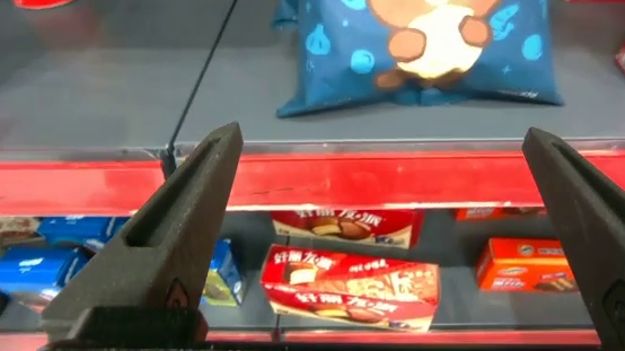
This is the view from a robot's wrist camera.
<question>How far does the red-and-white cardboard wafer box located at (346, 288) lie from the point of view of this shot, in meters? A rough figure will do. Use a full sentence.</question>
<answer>The distance between the lens and the red-and-white cardboard wafer box located at (346, 288) is 0.48 meters.</answer>
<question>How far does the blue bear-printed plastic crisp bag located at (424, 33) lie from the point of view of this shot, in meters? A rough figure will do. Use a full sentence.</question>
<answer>The distance between the lens and the blue bear-printed plastic crisp bag located at (424, 33) is 0.22 meters.</answer>
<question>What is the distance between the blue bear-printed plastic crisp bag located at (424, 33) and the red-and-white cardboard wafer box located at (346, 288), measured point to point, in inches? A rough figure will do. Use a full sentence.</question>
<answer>The distance from the blue bear-printed plastic crisp bag located at (424, 33) to the red-and-white cardboard wafer box located at (346, 288) is 15 inches.</answer>
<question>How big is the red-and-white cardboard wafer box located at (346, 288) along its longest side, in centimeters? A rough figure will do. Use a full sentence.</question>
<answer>In real life, the red-and-white cardboard wafer box located at (346, 288) is about 24 centimeters long.</answer>
